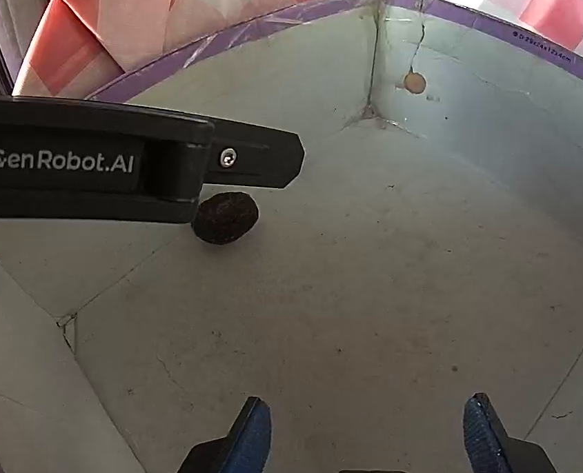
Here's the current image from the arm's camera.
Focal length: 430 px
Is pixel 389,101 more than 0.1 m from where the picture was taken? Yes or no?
Yes

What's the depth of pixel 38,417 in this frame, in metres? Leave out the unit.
0.147

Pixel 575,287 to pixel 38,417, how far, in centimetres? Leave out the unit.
30.0

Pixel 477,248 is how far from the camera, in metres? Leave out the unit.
0.250

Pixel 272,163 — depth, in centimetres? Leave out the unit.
12.8

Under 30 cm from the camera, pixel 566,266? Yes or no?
Yes

